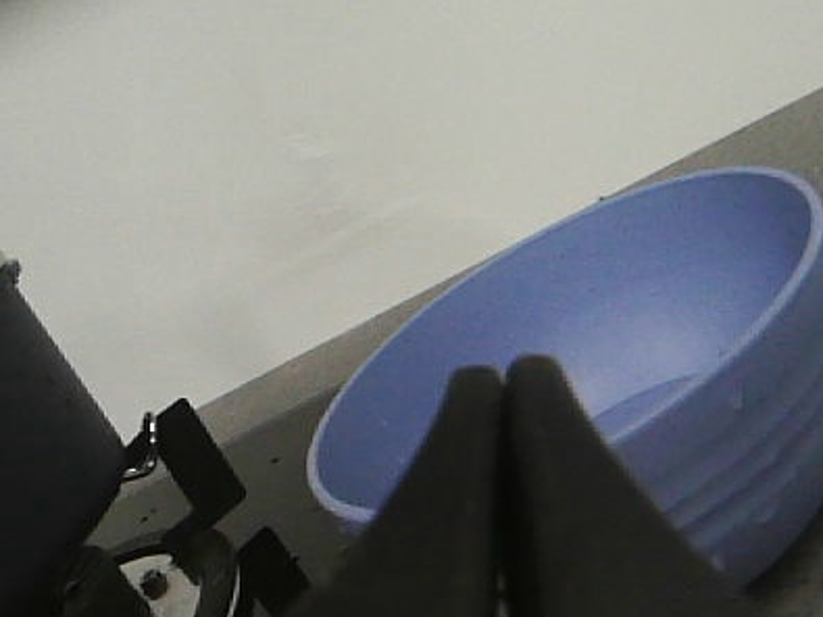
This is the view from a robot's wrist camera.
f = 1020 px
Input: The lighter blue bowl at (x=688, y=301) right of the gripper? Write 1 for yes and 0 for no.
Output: 1
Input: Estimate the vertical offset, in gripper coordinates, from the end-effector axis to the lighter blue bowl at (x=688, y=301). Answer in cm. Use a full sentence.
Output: The up/down move of the end effector in its own frame that lines it up with the lighter blue bowl at (x=688, y=301) is 8.7 cm down.
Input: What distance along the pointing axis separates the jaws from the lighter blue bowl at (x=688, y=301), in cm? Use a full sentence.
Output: The along-axis distance from the fingertips to the lighter blue bowl at (x=688, y=301) works out to 19.2 cm.
